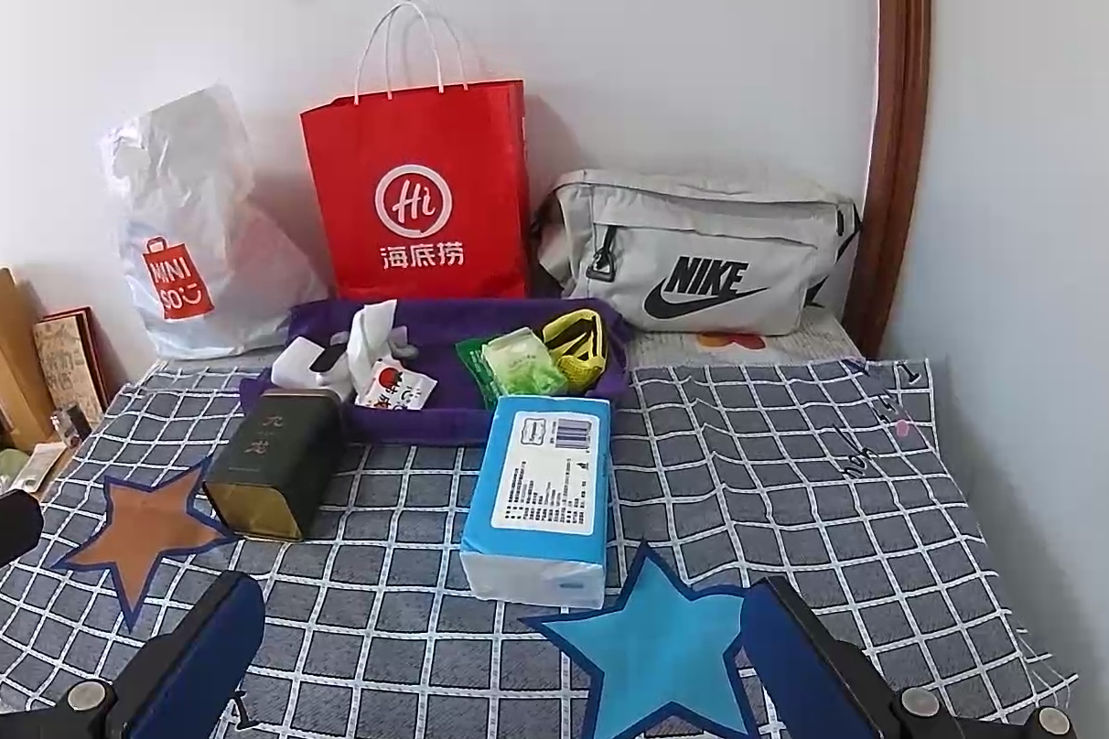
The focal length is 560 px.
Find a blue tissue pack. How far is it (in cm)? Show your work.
Pixel: (535, 538)
Edges: (472, 497), (608, 504)
Size in pixels = sqrt((608 - 472)^2 + (504 - 497)^2) = 136 px
Actual size: about 8.9 cm
Depth = focal length * actual size / size in pixels = 560 * 8.9 / 136 = 36.6 cm
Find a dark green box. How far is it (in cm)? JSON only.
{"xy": [265, 480], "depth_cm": 38.4}
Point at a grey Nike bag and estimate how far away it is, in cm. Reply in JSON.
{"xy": [677, 253], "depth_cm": 56.9}
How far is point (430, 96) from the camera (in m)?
0.503
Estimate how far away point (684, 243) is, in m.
0.565
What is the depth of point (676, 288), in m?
0.584
